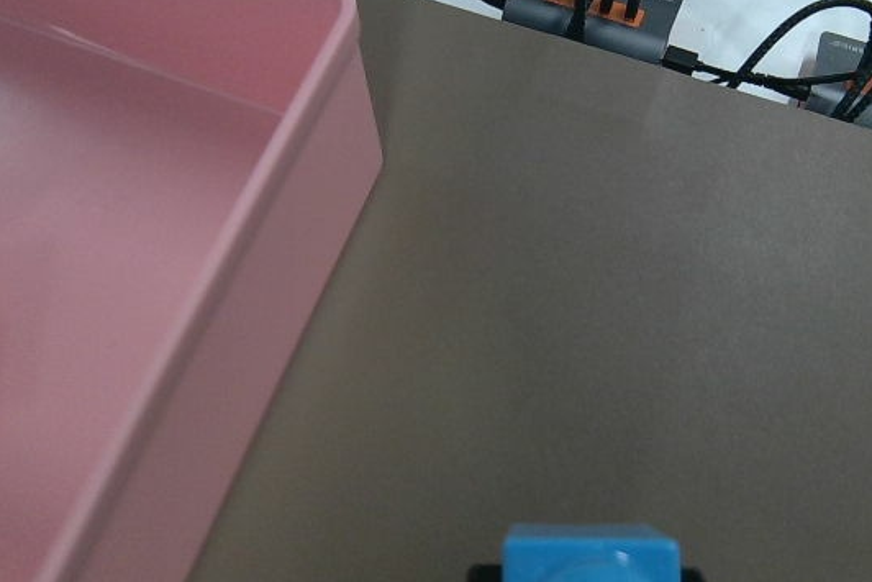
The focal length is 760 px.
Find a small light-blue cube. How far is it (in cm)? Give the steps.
Location: (548, 558)
Edge pixels: (504, 559), (679, 559)
Apparent span = 679 − 504 = 175 px
True span ≈ 3.1 cm
Depth = focal length × true span / apparent span = 760 × 3.1 / 175 = 13.5 cm
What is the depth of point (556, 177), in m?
0.31
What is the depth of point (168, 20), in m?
0.29
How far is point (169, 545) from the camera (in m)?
0.23
